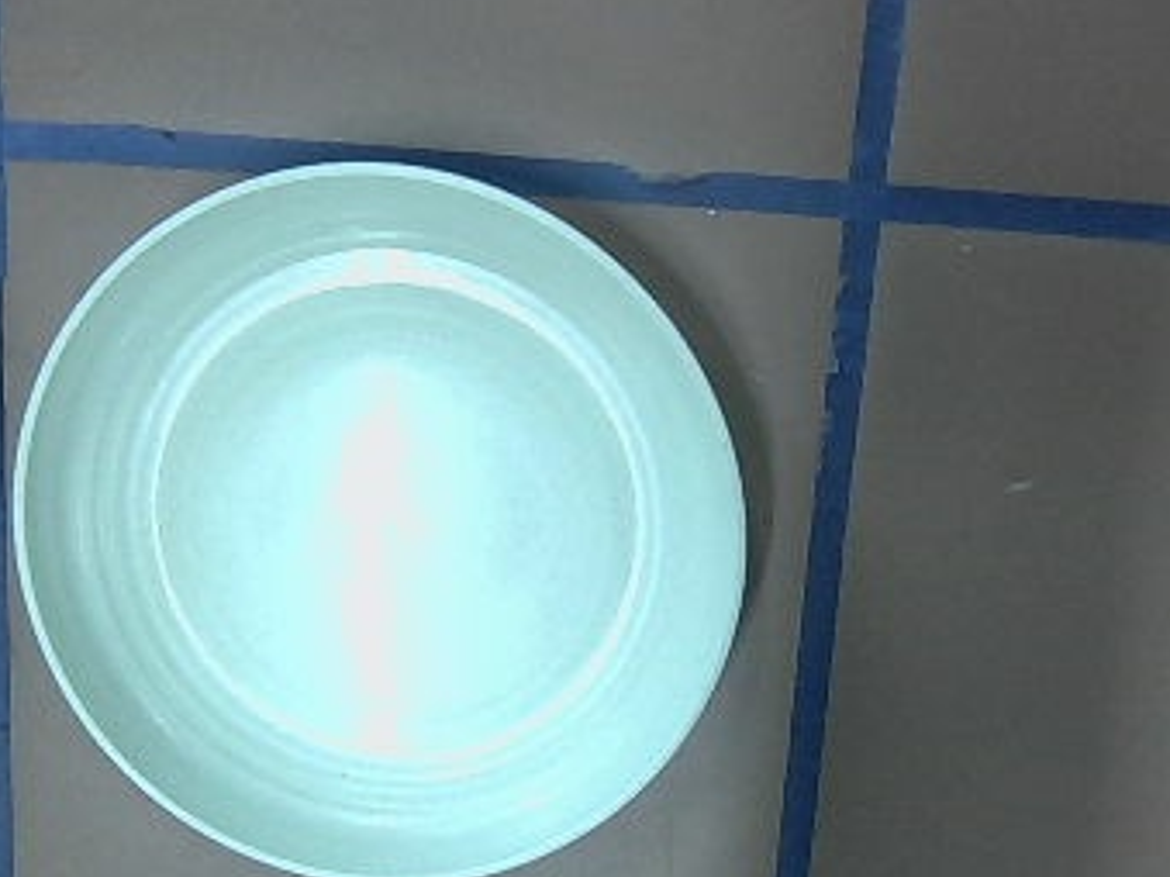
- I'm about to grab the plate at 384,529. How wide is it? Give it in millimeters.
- approximately 199 millimeters
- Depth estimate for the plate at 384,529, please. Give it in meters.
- approximately 0.452 meters
